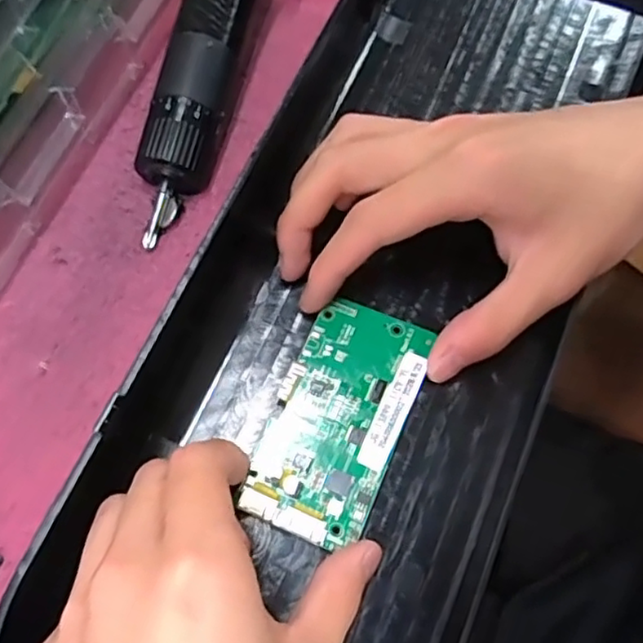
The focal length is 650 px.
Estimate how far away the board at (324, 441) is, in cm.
25.1
